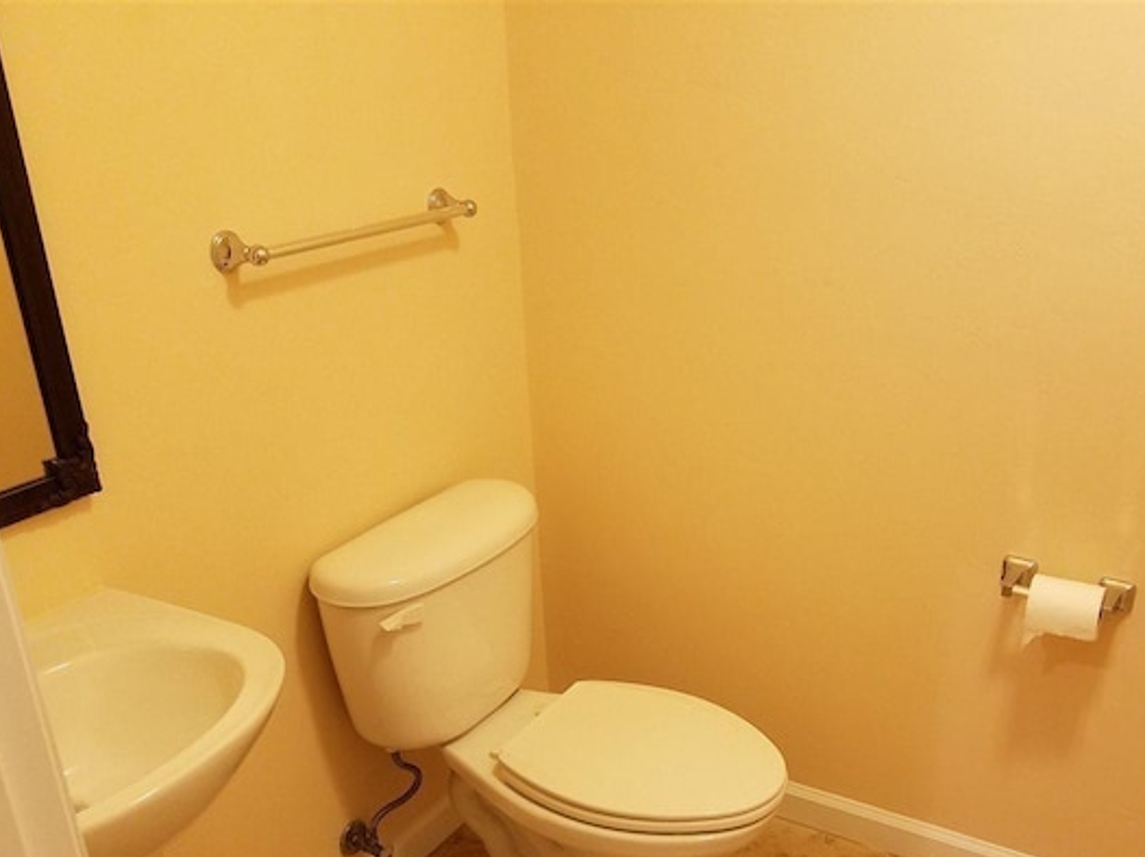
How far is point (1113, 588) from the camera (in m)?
1.87
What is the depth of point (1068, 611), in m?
1.78
